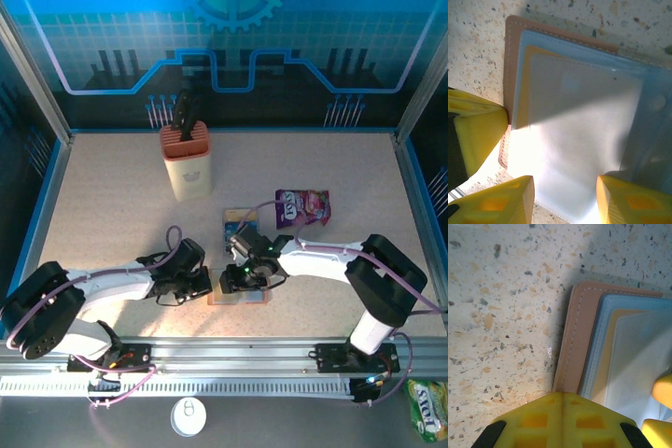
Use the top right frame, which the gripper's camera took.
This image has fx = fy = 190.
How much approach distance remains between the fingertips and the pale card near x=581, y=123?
Around 0.4 inches to go.
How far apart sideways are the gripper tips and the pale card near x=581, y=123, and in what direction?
For the pale card near x=581, y=123: 0.3 inches to the right.
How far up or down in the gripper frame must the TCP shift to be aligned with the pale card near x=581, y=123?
A correction of 1.2 inches up.
